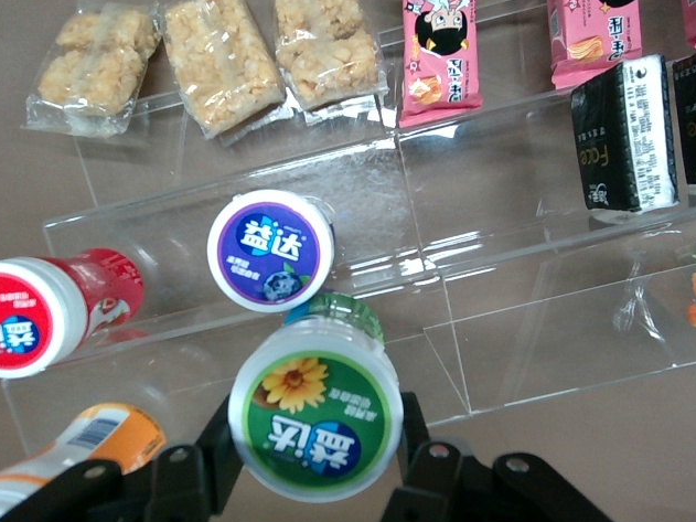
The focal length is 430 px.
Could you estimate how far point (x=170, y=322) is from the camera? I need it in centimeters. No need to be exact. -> I'd say 34 centimeters.
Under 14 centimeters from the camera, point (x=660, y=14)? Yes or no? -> no
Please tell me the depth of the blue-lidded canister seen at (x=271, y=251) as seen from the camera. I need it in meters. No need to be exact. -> 0.18 meters from the camera.
